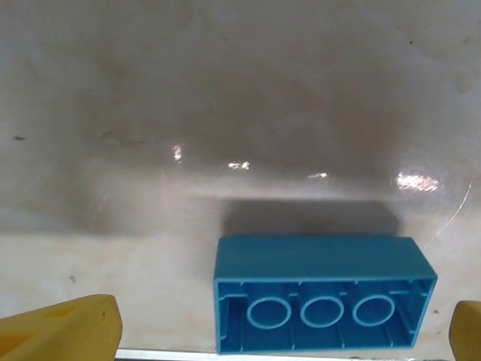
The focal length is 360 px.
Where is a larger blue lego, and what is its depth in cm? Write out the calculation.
Pixel: (296, 293)
Opposite edges: (214, 294), (432, 290)
Apparent size = sqrt((432 - 214)^2 + (294 - 290)^2) = 218 px
Physical size ≈ 6.3 cm
Depth = focal length * physical size / apparent size = 360 * 6.3 / 218 = 10.4 cm
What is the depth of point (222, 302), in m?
0.105
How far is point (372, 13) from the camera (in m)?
0.090
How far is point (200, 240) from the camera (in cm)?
11.8
